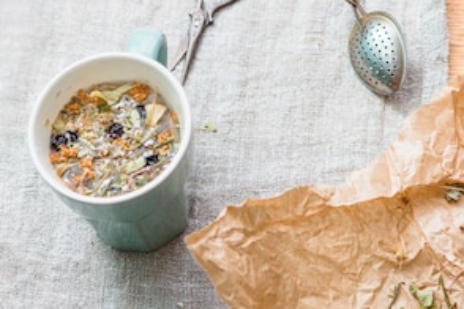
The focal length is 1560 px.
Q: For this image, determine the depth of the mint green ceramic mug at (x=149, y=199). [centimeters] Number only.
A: 81.5
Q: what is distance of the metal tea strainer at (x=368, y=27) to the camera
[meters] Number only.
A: 0.915
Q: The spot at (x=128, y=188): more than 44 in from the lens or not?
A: no
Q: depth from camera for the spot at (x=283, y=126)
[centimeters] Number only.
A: 91.5
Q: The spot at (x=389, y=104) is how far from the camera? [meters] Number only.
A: 0.920
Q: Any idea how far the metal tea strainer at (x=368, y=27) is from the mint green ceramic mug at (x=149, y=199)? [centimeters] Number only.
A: 17.9
